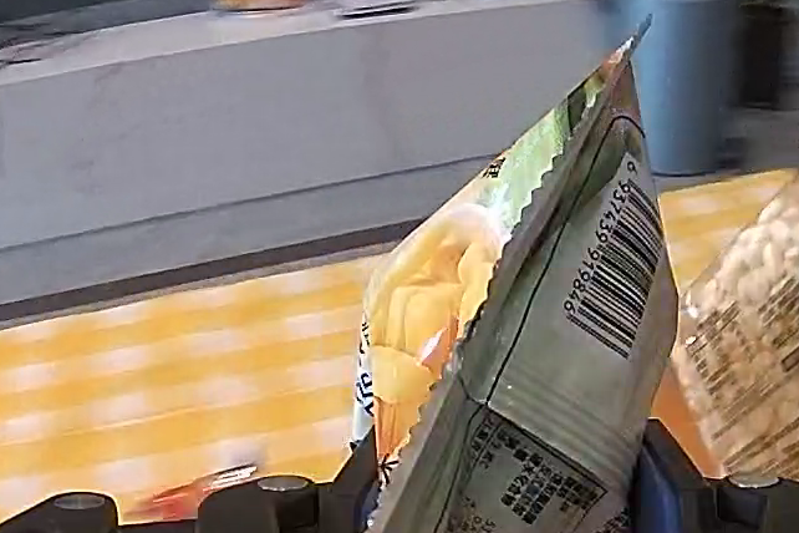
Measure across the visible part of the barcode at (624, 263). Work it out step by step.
Actual size ≈ 2.2 cm
Edges: (594, 337), (651, 198)
Size in pixels = √((651 - 594)² + (337 - 198)²) = 150 px
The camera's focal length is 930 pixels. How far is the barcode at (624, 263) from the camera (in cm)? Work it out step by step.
Depth = focal length · actual size / size in pixels = 930 · 2.2 / 150 = 13.6 cm
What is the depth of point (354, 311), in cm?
59.1
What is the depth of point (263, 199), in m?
1.651
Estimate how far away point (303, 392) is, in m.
0.517
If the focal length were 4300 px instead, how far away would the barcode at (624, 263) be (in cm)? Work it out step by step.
Depth = focal length · actual size / size in pixels = 4300 · 2.2 / 150 = 63.1 cm
